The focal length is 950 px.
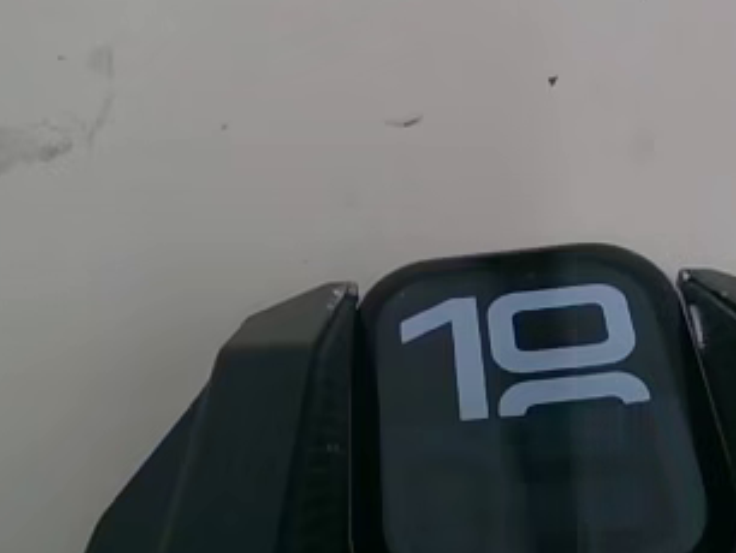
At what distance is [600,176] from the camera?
126mm

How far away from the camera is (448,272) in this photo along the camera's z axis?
0.099 m

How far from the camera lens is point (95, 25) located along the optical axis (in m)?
0.146

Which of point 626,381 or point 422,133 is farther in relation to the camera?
point 422,133

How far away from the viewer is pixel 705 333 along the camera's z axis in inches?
3.61

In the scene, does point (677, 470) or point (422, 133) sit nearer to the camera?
point (677, 470)

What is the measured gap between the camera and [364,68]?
138mm

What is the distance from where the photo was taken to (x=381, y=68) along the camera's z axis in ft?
0.450

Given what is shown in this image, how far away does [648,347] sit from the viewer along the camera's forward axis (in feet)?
0.295

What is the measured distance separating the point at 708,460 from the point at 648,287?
18 millimetres

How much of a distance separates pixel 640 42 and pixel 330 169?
50mm

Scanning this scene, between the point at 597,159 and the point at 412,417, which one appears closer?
the point at 412,417

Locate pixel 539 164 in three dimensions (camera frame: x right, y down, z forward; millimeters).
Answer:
(24, -15, 127)

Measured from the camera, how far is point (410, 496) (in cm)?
8.7

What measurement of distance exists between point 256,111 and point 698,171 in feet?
0.204

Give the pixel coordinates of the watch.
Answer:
(535, 465)

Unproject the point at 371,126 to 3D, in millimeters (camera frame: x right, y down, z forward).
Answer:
(1, -21, 133)

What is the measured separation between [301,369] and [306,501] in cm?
1.3
